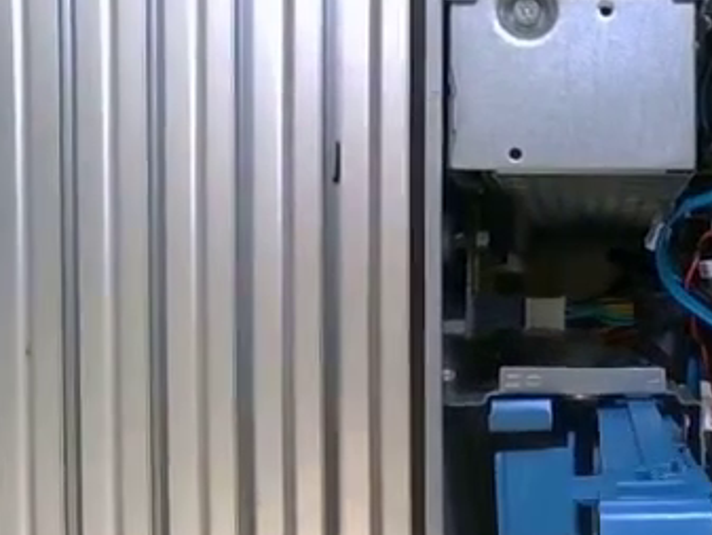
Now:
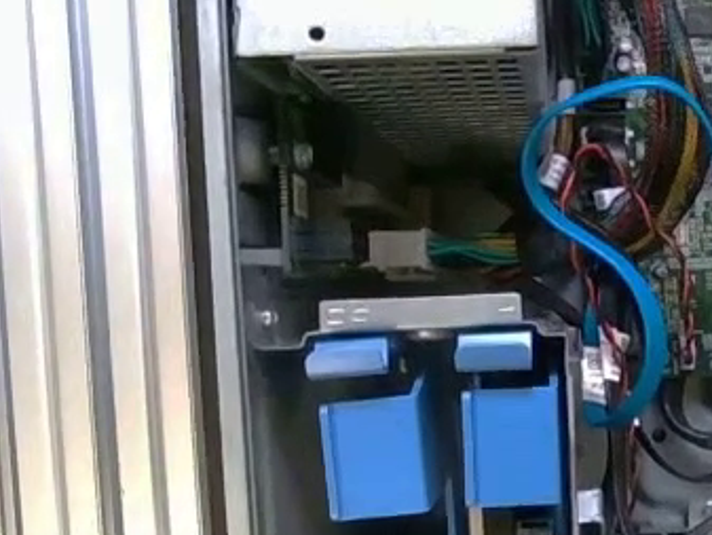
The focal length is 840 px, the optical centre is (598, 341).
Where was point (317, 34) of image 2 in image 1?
[516, 154]
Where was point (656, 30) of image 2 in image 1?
out of view
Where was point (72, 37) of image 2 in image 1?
[239, 100]
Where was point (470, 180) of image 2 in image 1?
[584, 243]
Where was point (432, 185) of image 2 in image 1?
[550, 245]
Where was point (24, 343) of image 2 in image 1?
[182, 367]
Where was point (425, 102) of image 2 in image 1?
[578, 196]
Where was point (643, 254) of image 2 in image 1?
out of view
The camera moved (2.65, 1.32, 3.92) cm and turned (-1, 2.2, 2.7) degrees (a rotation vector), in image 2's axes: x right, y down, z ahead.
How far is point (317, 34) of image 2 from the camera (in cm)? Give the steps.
Match in image 1: (516, 154)
Lens distortion: small
With the camera's turn undone = (516, 154) rotated by (1, -2.2, -2.7) degrees = (474, 143)
Disparity in x = 474 - 317 = 157 px
Pixels from centre = 474 - 598 = -124 px
Depth = (focal length × move right - pixels from centre × move ahead) / disparity = (840 × 2.65 - (-124) × 3.92) / 157 = (2226 - (-486.08)) / 157 = 2712.08 / 157 = 17.3 cm
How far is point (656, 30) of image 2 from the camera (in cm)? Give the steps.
Match in image 1: out of view, so can't triangulate
Depth ≈ 24.8 cm
